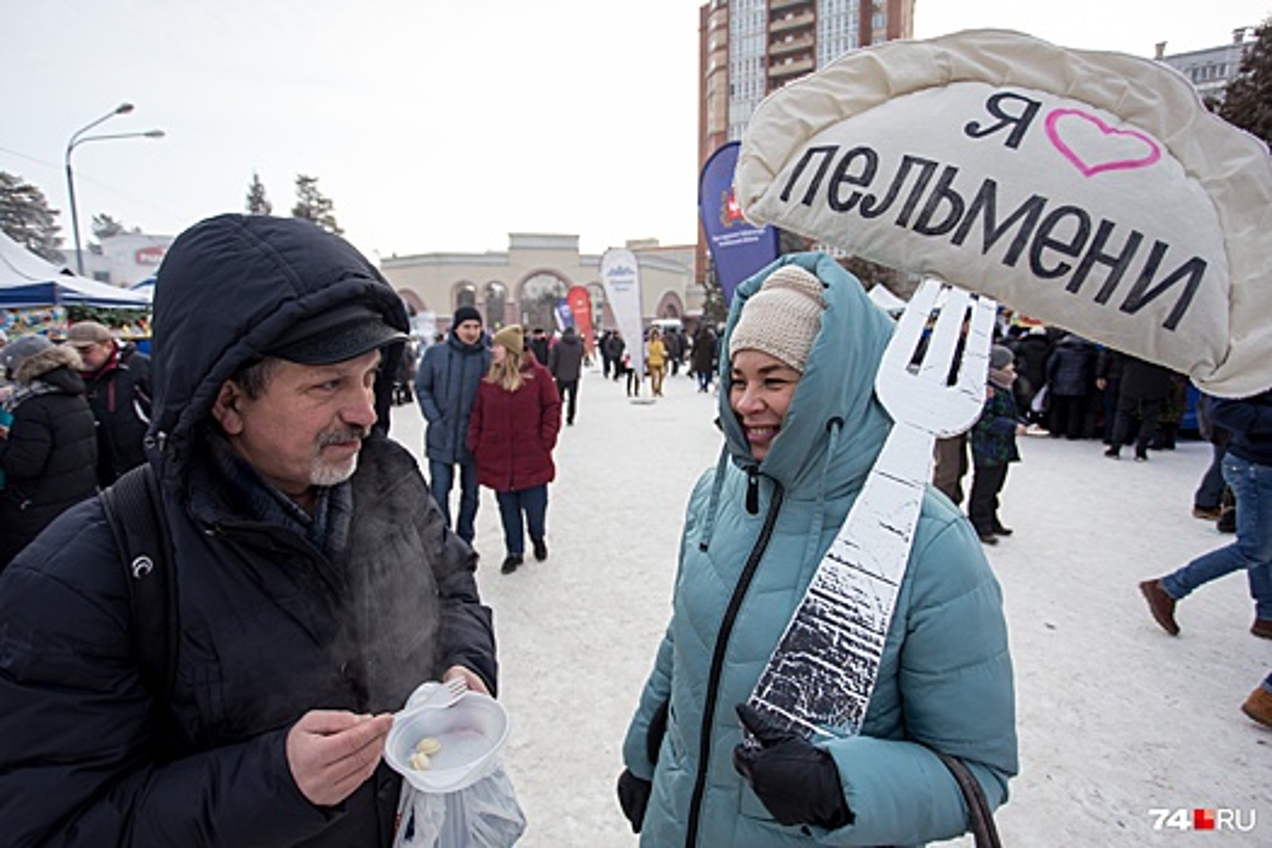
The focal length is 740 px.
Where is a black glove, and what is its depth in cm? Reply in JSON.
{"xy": [791, 774], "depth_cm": 90.6}
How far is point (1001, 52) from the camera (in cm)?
97.8
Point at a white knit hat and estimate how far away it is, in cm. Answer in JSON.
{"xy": [781, 318], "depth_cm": 109.3}
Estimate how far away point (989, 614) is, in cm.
98.1
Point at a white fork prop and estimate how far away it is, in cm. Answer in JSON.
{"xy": [880, 522], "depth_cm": 97.7}
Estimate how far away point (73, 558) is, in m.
0.81
